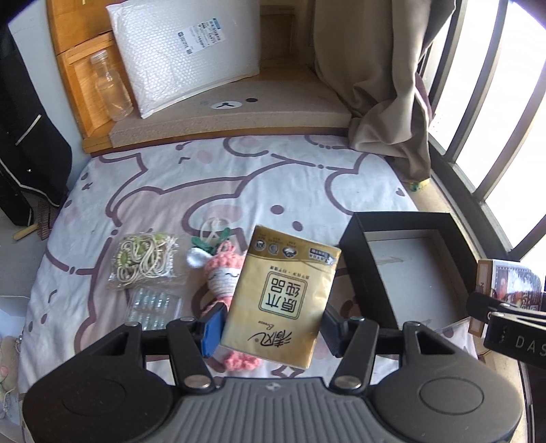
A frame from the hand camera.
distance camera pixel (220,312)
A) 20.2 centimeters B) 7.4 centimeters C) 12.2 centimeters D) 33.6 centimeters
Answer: C) 12.2 centimeters
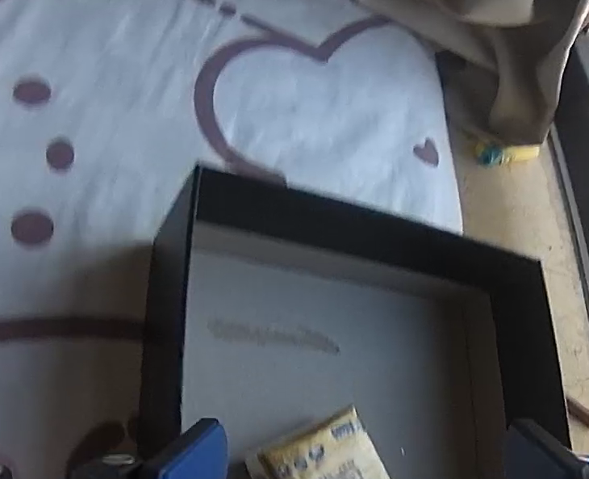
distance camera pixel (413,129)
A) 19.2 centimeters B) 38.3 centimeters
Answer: B) 38.3 centimeters
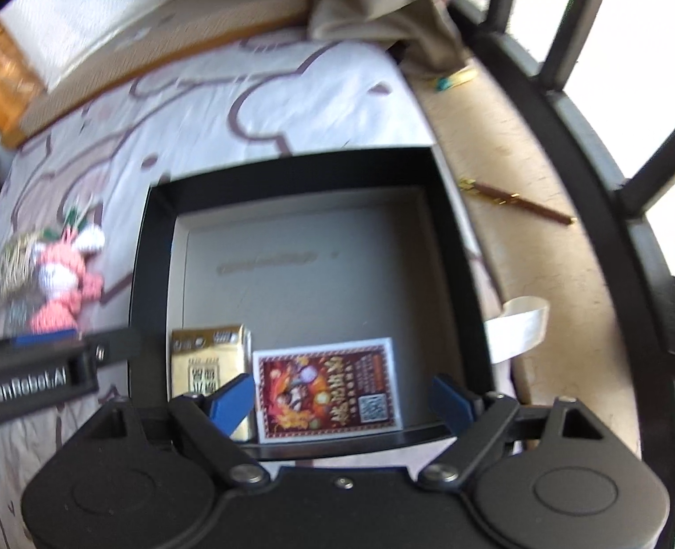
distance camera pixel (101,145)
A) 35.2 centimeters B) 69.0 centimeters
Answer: A) 35.2 centimeters
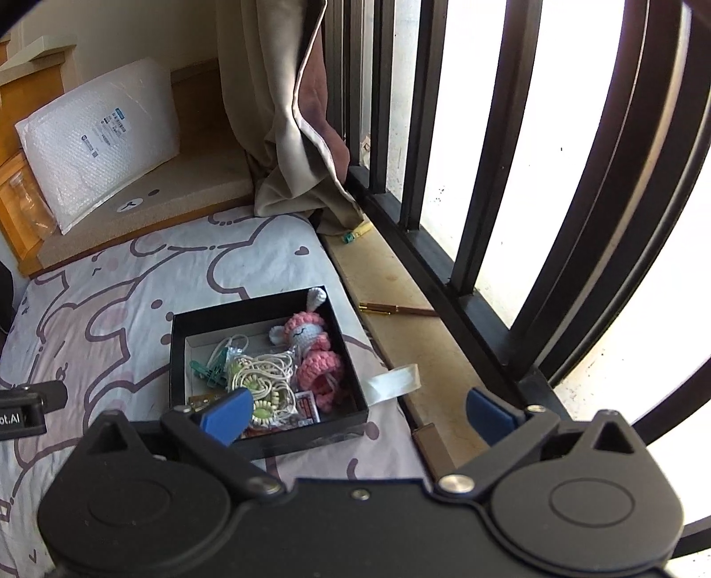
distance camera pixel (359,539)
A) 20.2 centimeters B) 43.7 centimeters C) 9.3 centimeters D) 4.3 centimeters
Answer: D) 4.3 centimeters
